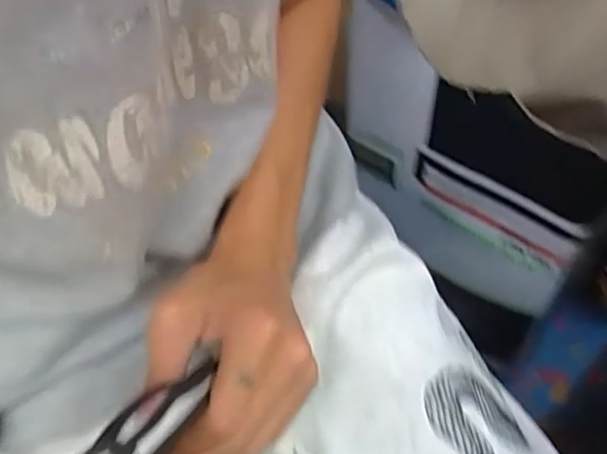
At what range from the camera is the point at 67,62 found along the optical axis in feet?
0.87

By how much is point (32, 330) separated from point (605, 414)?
77.8cm

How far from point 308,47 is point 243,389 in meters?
0.23

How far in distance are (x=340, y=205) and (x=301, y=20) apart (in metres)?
0.12

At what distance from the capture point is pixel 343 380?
385mm

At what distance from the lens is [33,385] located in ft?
1.19

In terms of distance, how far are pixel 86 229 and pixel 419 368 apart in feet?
0.68

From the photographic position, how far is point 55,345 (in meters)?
0.35

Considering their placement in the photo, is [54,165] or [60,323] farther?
[60,323]

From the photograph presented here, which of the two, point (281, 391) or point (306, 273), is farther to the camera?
point (306, 273)

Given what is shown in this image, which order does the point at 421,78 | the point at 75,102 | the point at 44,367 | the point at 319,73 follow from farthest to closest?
the point at 421,78 → the point at 319,73 → the point at 44,367 → the point at 75,102

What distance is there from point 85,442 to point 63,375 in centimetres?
4.2

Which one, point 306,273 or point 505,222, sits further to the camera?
point 505,222

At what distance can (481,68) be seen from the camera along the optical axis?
0.67 meters

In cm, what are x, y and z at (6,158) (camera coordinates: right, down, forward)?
(-13.1, -2.9, 28.6)

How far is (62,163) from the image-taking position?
0.949 ft

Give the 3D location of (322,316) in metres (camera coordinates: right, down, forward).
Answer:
(0.012, 0.055, 0.368)

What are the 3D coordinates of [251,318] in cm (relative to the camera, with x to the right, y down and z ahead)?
(-2.3, 4.2, 27.9)

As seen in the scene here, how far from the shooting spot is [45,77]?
0.27 m

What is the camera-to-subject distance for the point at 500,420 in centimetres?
37.5

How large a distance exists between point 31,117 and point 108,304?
0.11 meters

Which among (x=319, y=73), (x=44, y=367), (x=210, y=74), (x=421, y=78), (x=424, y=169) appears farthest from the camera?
(x=424, y=169)

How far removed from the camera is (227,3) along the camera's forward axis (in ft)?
0.98
